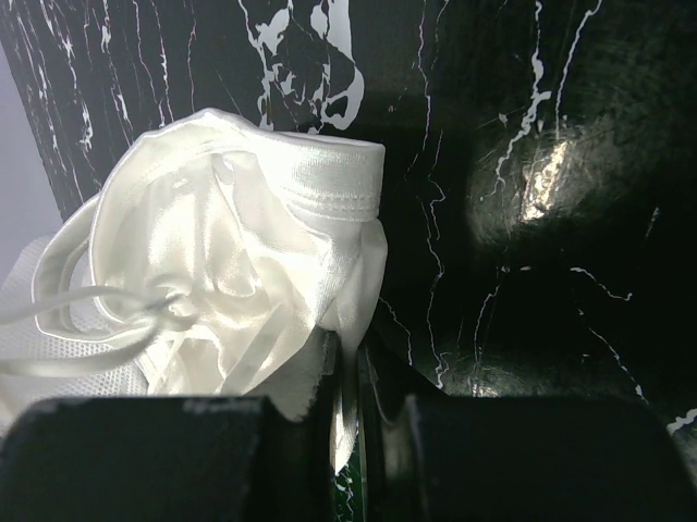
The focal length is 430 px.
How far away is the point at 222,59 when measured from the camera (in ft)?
0.548

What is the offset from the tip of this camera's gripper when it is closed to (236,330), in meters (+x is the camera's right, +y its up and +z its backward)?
(-0.043, -0.006, -0.017)

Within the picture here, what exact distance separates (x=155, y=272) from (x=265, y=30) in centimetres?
10.1

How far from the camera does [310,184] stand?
107 millimetres

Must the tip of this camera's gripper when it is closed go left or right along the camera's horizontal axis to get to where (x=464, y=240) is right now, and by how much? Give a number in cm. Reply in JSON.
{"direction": "right", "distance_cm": 3.2}

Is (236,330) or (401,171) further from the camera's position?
(236,330)

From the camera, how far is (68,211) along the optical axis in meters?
0.513

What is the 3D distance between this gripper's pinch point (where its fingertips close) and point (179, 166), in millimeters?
80

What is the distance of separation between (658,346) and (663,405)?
0.014 meters

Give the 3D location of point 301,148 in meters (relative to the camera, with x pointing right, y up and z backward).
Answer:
(-0.013, 0.029, -0.106)

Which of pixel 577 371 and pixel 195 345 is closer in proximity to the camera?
pixel 577 371

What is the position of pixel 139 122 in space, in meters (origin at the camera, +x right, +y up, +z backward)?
(-0.126, 0.085, -0.251)

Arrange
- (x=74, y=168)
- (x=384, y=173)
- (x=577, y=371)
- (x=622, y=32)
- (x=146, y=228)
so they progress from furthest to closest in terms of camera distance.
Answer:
(x=74, y=168) → (x=146, y=228) → (x=384, y=173) → (x=577, y=371) → (x=622, y=32)

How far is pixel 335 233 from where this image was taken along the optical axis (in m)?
0.110

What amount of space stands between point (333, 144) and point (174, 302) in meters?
0.110

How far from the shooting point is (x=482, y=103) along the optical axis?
9.8cm

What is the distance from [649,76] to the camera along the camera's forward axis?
75 mm

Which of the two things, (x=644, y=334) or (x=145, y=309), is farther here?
(x=145, y=309)

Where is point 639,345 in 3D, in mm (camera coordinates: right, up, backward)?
(62, -17, -92)

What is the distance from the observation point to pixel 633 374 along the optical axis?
0.095 m

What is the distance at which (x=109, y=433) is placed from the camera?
0.105 feet

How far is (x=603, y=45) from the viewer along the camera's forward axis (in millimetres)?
78

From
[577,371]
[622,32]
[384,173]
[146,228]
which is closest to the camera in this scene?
[622,32]

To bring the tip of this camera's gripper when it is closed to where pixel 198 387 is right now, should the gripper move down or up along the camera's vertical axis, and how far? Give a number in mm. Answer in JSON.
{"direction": "down", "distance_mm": 33}

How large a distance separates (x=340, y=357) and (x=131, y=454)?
3.38 inches

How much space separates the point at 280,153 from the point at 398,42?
4.1 centimetres

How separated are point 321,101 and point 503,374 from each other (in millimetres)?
100
